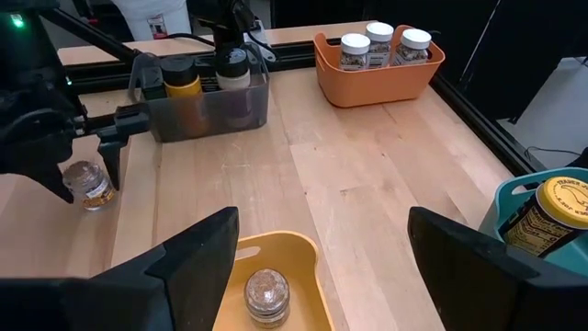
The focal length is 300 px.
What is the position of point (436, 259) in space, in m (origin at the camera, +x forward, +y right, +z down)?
(0.088, 0.042, 0.027)

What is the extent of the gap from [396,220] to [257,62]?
292 mm

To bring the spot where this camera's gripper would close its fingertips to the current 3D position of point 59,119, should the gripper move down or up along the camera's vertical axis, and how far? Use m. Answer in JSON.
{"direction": "up", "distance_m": 0.060}

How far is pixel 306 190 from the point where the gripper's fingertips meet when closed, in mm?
290

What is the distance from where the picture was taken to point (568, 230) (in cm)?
26.4

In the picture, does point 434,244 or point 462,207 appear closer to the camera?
point 434,244

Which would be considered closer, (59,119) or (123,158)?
(59,119)

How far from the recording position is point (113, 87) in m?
0.538

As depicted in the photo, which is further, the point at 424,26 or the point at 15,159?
the point at 424,26

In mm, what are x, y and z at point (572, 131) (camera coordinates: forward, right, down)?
(1842, 1723, -223)

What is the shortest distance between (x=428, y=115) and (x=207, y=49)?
1.545 feet

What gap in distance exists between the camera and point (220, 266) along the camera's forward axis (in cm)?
8.8

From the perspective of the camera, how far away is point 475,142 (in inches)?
18.45

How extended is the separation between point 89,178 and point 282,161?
239 millimetres

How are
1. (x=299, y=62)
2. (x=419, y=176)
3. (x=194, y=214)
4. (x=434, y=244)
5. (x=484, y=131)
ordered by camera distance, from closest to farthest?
(x=434, y=244) < (x=194, y=214) < (x=419, y=176) < (x=484, y=131) < (x=299, y=62)

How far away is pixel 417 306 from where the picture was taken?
0.997ft

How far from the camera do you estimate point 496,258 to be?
6.7 cm

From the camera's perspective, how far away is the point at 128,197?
1.266ft

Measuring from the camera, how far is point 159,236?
0.349m

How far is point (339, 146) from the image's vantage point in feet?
1.496

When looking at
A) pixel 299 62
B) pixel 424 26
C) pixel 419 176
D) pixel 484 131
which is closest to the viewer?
pixel 419 176

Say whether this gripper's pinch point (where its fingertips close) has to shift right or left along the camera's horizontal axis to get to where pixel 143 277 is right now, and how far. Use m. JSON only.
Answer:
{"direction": "left", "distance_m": 0.041}

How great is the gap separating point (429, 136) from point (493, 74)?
1.364 m

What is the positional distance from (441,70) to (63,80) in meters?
0.579

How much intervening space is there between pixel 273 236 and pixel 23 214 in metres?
0.330

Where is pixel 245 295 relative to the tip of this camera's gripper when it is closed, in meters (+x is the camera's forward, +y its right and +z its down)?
(0.145, -0.054, 0.092)

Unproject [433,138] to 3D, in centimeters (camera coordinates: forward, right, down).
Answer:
(47.1, 21.7, -4.5)
